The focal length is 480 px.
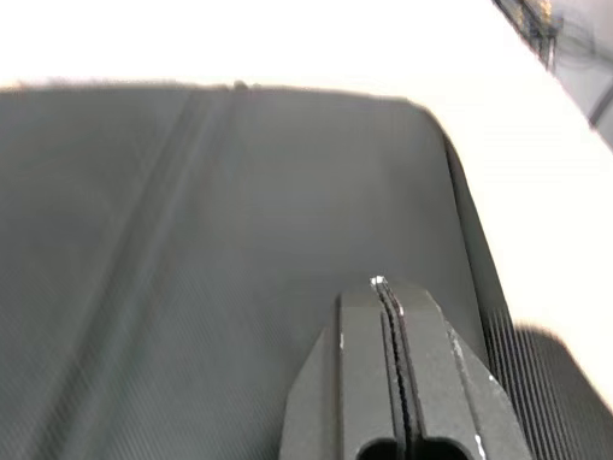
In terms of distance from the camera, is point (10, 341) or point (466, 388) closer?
point (466, 388)

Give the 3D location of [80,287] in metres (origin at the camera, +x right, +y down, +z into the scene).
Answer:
(-0.049, 0.012, 0.103)

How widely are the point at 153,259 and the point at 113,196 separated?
2.7cm

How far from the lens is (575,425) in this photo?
9.5cm

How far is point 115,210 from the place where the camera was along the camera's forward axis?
4.82 inches

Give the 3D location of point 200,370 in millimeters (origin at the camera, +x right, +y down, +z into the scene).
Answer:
(-20, 27, 90)

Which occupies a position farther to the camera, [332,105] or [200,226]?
[332,105]

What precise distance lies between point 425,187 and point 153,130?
8.5 cm

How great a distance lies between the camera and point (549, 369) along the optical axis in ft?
0.349

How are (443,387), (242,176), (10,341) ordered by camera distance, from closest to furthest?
(443,387) < (10,341) < (242,176)

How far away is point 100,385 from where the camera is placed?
3.43 inches

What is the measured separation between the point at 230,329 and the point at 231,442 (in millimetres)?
24

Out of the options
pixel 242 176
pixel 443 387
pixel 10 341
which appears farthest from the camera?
pixel 242 176

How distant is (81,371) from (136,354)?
10mm

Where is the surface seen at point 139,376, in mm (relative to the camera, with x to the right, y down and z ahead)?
(-31, 27, 89)

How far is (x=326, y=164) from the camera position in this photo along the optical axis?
142 mm

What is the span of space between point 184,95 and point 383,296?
0.372ft

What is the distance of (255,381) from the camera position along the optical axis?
0.088 meters

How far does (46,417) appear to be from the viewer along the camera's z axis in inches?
3.26

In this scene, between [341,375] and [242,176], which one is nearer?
[341,375]

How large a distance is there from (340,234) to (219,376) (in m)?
0.049

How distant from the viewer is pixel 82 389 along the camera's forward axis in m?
0.086

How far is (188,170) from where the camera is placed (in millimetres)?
135
